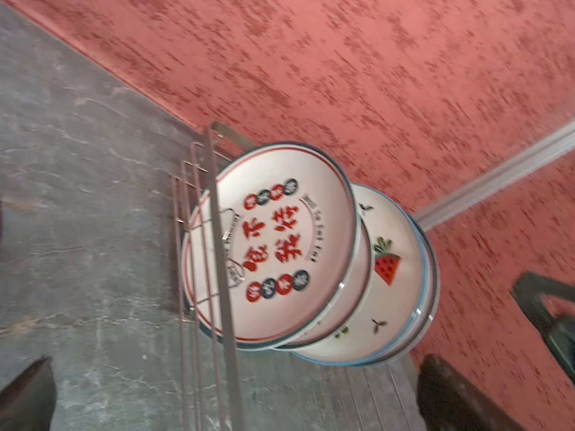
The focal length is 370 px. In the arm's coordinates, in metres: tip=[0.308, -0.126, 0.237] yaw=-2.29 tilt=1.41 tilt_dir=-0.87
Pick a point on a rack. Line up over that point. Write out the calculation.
Rack: at (292, 426)
Spot straight below the gripper: below the image
Gap right in the image ~ 0.307 m
Gap up in the image ~ 0.108 m
Image right, in the arm's axes = (cos(yaw), sin(yaw)) = (cos(-2.29), sin(-2.29)) = (-0.659, -0.752)
Image up, in the arm's axes = (-sin(yaw), cos(yaw)) = (0.752, -0.659)
Move = gap right * image right + gap up * image up = 0.307 * (-0.659, -0.752) + 0.108 * (0.752, -0.659) = (-0.121, -0.302) m
Target = tip + move = (0.308, -0.126) + (-0.121, -0.302) = (0.187, -0.428) m
Distance to move = sqrt((-0.121)**2 + (-0.302)**2) = 0.325 m
Lined up before moving (within 0.02 m)? 0.325 >= 0.02, so no
